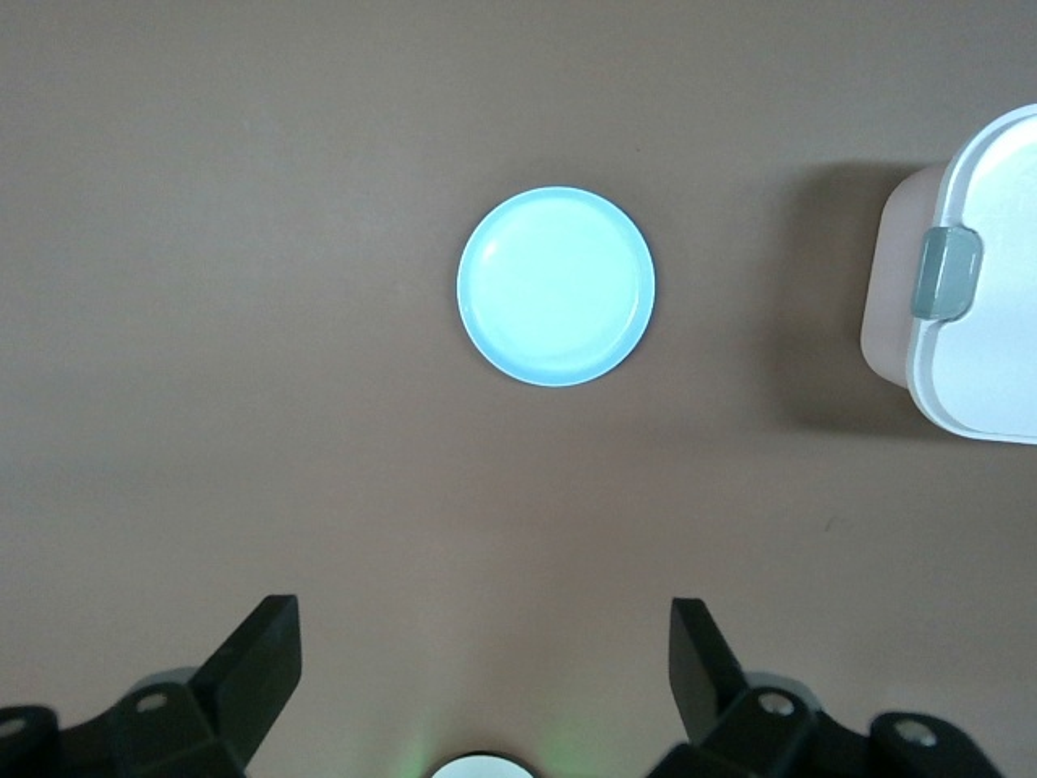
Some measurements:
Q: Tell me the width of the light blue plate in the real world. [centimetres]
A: 18.7
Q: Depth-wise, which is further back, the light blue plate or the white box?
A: light blue plate
